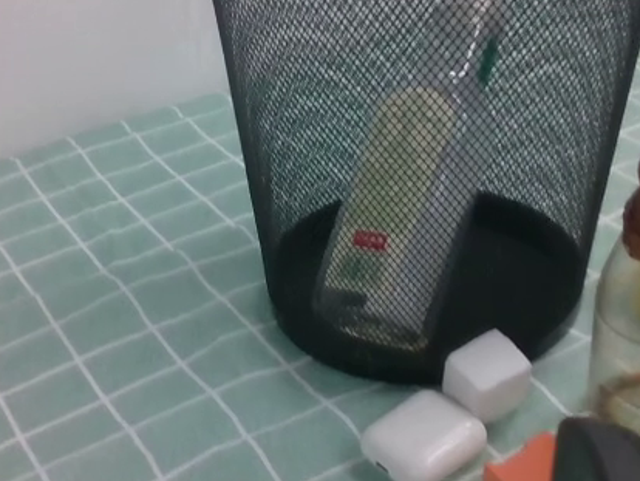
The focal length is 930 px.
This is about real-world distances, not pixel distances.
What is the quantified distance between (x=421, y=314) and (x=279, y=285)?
0.084 m

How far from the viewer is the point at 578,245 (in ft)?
1.587

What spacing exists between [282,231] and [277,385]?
0.266 feet

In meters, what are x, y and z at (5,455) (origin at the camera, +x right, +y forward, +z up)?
(-0.156, 0.452, -0.106)

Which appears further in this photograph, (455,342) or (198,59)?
(198,59)

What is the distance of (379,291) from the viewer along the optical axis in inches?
18.41

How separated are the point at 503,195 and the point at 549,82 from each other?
0.064 m

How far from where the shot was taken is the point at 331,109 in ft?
1.410

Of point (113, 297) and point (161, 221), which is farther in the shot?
point (161, 221)

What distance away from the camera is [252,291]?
54.8 cm

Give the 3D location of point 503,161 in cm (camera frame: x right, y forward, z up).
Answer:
(8.5, 44.6, 3.7)

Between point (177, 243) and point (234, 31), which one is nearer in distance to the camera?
point (234, 31)

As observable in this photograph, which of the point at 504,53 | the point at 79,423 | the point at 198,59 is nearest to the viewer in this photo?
the point at 504,53

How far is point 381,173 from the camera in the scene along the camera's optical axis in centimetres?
44.6

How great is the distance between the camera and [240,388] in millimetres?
479

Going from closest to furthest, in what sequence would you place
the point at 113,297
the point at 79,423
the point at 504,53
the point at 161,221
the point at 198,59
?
1. the point at 504,53
2. the point at 79,423
3. the point at 113,297
4. the point at 161,221
5. the point at 198,59

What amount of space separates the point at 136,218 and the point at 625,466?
0.551 m

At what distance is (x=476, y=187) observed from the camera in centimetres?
45.3

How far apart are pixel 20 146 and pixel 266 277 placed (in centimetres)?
30.2

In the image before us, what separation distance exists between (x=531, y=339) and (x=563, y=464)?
38.5 centimetres

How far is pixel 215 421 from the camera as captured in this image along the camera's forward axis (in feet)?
1.513

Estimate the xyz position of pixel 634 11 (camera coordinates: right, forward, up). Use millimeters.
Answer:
(128, 399, 93)

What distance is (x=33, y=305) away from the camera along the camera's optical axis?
552mm
